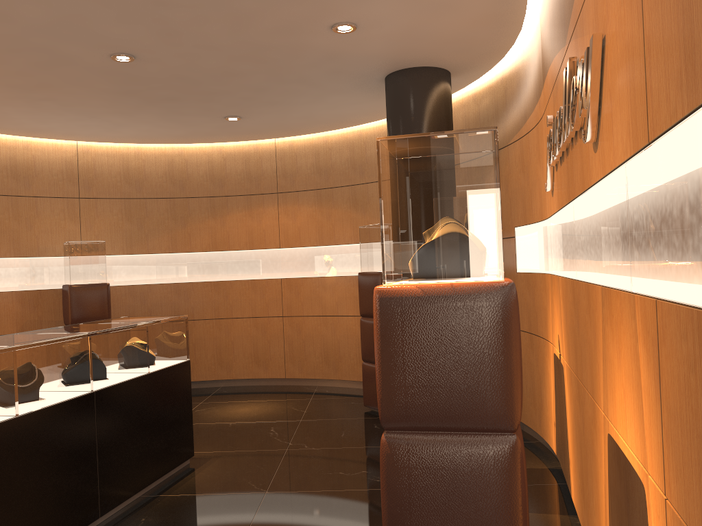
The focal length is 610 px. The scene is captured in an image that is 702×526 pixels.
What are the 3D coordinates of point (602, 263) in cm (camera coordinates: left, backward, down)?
(-97, -234, 0)

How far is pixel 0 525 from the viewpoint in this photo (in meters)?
3.07

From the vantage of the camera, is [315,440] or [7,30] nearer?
[7,30]

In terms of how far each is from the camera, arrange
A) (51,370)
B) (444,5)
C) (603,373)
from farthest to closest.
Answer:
(444,5)
(51,370)
(603,373)

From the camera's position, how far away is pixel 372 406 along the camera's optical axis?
6478 millimetres

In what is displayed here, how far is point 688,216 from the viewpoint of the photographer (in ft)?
4.29

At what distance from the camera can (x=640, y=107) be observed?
1.65m

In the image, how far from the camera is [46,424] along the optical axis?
3412 millimetres

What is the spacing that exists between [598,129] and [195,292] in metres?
6.77

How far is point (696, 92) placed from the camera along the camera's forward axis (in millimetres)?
1212

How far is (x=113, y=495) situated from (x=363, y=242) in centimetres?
356

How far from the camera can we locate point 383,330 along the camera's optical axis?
2.02m

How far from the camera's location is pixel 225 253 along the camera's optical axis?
8277mm

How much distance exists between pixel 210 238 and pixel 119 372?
4.32m

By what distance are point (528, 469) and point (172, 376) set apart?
2.80 m

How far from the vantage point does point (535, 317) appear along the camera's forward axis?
4.99m

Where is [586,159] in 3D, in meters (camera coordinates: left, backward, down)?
(-1.00, -2.58, -0.44)

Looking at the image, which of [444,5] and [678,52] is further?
[444,5]

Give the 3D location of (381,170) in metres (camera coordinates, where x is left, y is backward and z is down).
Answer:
(-0.10, -2.05, -0.31)

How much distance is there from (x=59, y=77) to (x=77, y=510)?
11.8ft

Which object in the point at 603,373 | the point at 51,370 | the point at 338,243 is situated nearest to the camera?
the point at 603,373

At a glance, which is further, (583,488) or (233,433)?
(233,433)

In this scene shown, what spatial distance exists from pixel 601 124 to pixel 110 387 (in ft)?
10.9
